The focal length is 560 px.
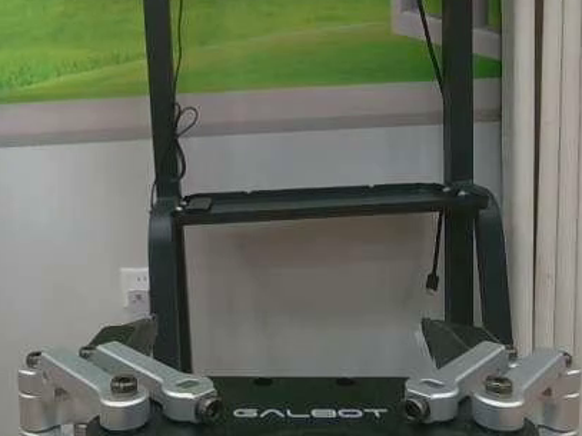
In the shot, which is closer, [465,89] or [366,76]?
[465,89]

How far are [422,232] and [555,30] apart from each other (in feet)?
1.438

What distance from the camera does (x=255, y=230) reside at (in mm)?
1130

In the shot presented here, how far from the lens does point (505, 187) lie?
3.414 feet

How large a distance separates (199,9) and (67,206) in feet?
1.545

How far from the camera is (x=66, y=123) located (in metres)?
1.078

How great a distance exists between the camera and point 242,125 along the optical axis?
1.096 metres

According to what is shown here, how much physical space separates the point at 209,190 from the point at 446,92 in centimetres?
48.7

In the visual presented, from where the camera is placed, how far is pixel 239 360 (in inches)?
46.33

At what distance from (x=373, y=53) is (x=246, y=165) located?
330 mm

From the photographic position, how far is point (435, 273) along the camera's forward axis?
102.5 centimetres

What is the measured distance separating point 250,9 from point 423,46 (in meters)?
0.343

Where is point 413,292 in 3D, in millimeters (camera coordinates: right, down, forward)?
(252, 153, 1172)

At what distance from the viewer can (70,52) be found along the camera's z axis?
1.055 metres

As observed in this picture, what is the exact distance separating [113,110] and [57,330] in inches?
18.67

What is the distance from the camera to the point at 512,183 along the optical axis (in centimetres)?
101.1

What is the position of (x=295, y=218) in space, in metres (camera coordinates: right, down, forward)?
(0.005, 0.000, 0.826)

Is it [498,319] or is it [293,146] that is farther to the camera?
[293,146]

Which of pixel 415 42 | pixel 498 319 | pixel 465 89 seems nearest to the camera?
pixel 498 319

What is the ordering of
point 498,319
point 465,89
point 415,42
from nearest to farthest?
point 498,319
point 465,89
point 415,42

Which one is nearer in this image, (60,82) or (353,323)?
(60,82)

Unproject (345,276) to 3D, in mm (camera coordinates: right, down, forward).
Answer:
(110, 120, 1158)

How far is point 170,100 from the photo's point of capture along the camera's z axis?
0.946m
